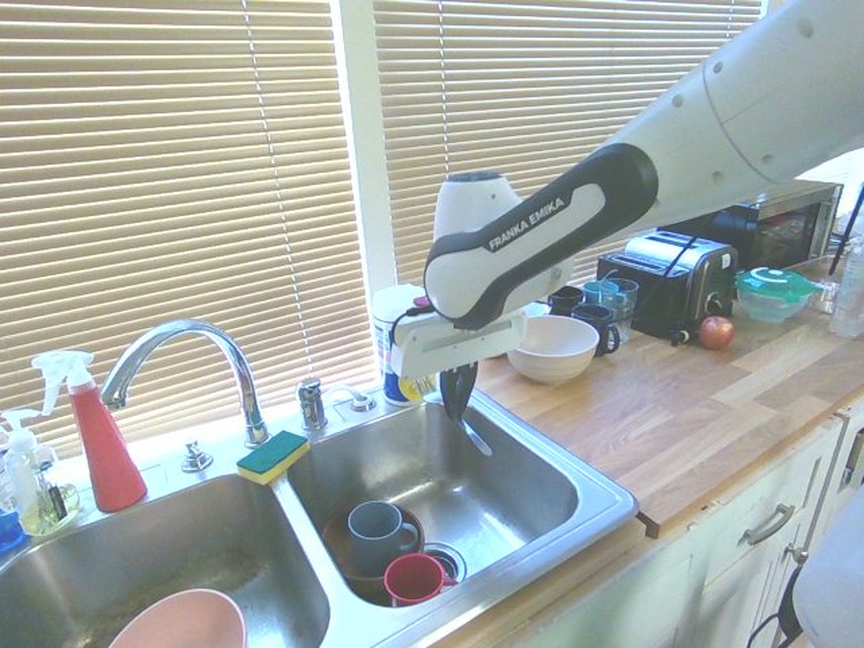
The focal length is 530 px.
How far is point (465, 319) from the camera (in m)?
0.530
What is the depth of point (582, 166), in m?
0.419
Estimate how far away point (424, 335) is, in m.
0.671
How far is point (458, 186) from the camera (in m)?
0.600
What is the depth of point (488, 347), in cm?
73.7
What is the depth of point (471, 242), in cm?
50.1
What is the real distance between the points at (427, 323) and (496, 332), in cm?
11.4
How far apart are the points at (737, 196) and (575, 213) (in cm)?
12.1
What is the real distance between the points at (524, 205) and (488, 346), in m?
0.308
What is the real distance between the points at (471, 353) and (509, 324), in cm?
6.9
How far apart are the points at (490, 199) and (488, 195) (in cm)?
0.5
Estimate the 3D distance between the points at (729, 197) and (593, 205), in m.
0.102
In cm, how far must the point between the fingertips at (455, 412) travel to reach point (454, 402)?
3.2
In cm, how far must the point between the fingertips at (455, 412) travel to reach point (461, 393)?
4.0
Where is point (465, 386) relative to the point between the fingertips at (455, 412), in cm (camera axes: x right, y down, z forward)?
1.2, -4.2, -3.0
